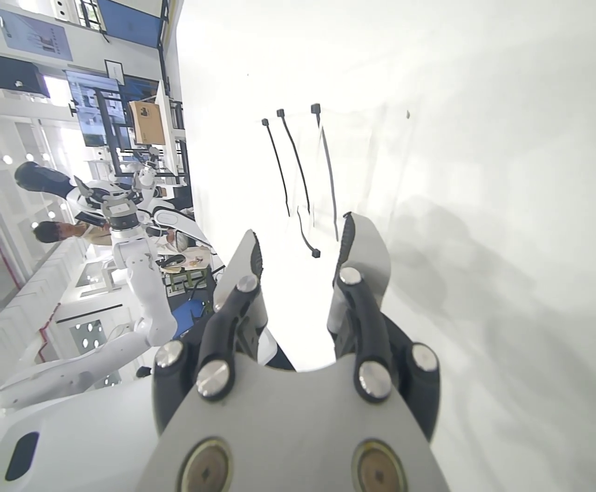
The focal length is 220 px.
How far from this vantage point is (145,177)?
1450 millimetres

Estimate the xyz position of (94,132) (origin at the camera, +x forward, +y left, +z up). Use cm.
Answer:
(377.8, 382.5, 186.7)

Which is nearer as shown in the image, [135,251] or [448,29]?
[448,29]

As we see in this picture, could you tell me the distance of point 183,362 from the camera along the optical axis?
6.6 cm

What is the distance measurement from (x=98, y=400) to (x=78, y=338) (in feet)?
19.255

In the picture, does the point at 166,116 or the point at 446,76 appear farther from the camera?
the point at 166,116

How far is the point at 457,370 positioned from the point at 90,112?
5.668 metres

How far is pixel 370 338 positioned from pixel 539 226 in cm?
8.2

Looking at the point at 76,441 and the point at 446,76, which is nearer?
the point at 446,76

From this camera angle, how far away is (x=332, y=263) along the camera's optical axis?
188 mm

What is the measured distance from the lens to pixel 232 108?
330 millimetres

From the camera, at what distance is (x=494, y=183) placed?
9.3 cm

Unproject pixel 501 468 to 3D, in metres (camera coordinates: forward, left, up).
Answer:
(0.105, -0.101, -0.120)

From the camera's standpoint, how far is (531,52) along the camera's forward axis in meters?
0.077

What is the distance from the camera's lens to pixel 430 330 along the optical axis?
126mm

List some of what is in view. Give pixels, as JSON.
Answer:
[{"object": "zip ties", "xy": [331, 173]}]

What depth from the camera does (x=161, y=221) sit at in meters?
1.809

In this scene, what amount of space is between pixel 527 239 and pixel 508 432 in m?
0.095
